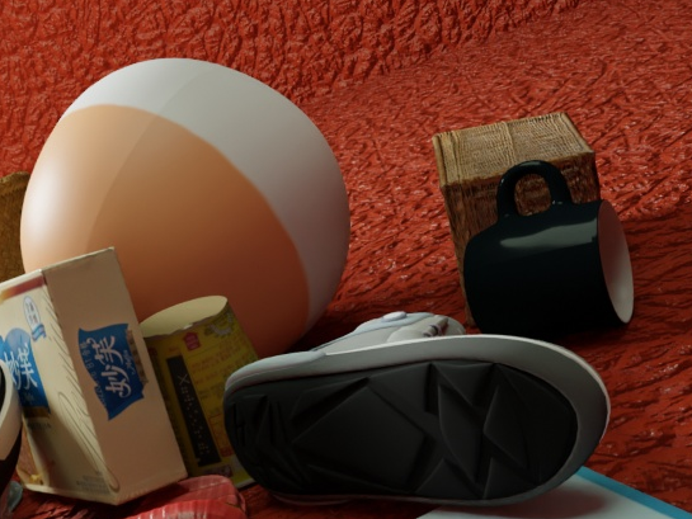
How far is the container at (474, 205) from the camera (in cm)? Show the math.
Edge pixels: (443, 201), (596, 167)
Physical size across the line of sight ≈ 12.5 cm
Apparent size = √((596 - 443)² + (201 - 167)²) = 157 px
Focal length ≈ 1170 px
Distance = focal length × physical size / apparent size = 1170 × 12.5 / 157 = 93.2 cm
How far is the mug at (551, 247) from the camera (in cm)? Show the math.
Edge pixels: (548, 161), (548, 340)
Physical size across the line of sight ≈ 12.3 cm
Apparent size = 340 - 161 = 179 px
Distance = focal length × physical size / apparent size = 1170 × 12.3 / 179 = 80.4 cm
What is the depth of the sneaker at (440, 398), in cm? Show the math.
Edge pixels: (224, 408), (608, 408)
Physical size across the line of sight ≈ 22.1 cm
Apparent size = 608 - 224 = 384 px
Distance = focal length × physical size / apparent size = 1170 × 22.1 / 384 = 67.3 cm
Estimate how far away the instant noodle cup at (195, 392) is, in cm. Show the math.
Edge pixels: (185, 301), (246, 485)
Physical size across the line of sight ≈ 13.1 cm
Apparent size = √((246 - 185)² + (485 - 301)²) = 194 px
Distance = focal length × physical size / apparent size = 1170 × 13.1 / 194 = 79.0 cm
